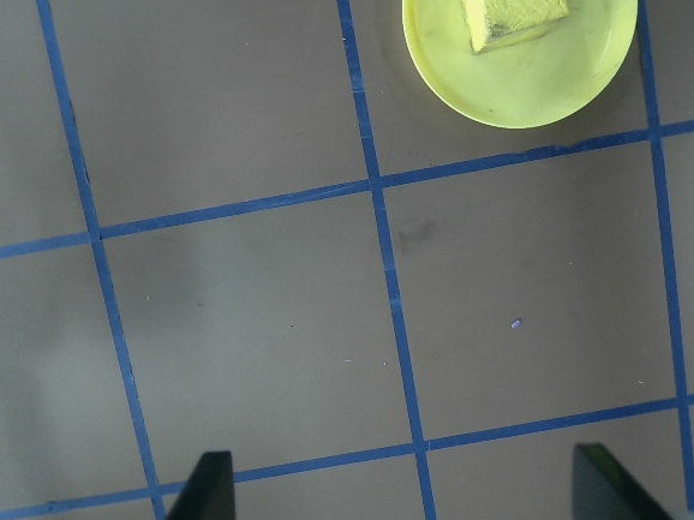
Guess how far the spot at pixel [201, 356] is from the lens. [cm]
Around 50 centimetres.
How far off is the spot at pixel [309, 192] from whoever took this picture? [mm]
Around 472 millimetres.
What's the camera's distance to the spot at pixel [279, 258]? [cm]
About 48 centimetres.
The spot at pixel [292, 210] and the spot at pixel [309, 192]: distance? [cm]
The distance is about 2 centimetres.
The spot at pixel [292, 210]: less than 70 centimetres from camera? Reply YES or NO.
YES
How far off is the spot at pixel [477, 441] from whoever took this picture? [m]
About 0.50 metres.
